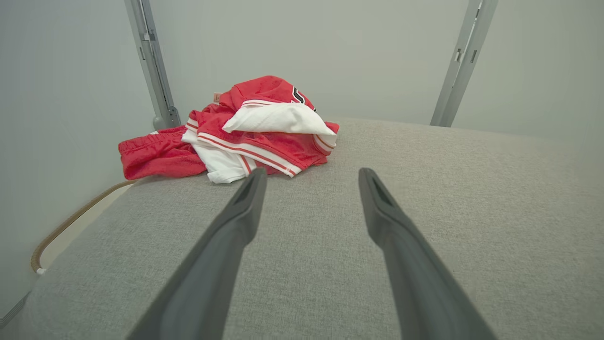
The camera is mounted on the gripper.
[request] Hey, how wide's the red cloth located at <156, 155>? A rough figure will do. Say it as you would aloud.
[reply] Nine centimetres
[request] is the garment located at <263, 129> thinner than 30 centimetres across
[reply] Yep
